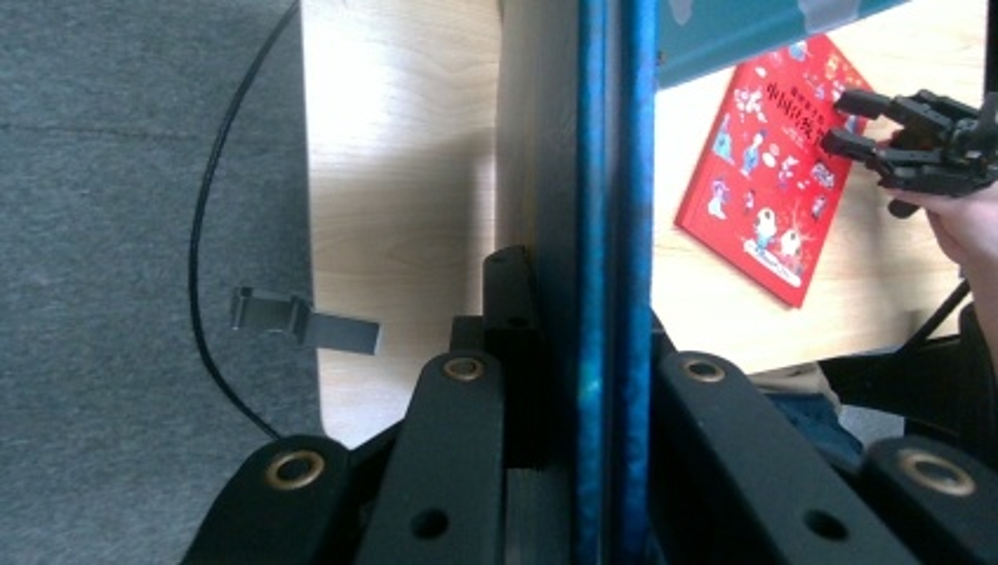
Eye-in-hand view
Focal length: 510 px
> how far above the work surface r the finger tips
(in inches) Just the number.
9.1
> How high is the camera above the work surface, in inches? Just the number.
12.9
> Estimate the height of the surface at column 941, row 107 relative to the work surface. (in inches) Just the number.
3.0
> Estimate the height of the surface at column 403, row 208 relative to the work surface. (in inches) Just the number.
0.0
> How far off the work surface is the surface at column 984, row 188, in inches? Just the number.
4.1
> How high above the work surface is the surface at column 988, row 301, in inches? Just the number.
3.7
